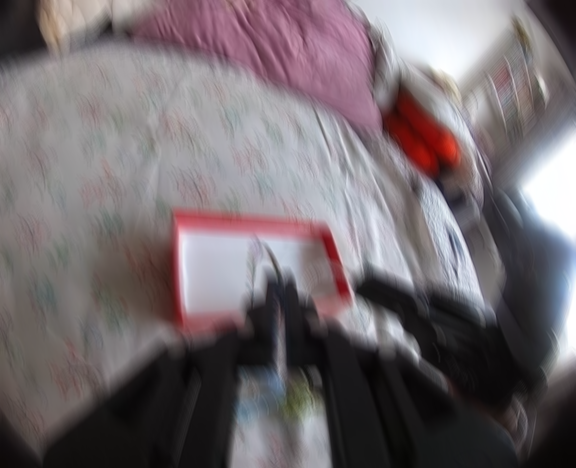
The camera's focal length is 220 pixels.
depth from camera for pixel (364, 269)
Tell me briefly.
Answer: Around 353 mm.
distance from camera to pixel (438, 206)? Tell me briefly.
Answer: It's roughly 548 mm from the lens.
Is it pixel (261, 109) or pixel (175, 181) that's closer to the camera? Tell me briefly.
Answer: Pixel (175, 181), I think.
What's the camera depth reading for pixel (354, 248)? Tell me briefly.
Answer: 363 mm or so.
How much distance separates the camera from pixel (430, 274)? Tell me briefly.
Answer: 409 mm.
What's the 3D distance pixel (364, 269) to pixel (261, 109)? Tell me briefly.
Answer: My estimate is 335 mm.
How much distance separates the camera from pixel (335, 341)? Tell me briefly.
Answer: Looks like 68 mm.
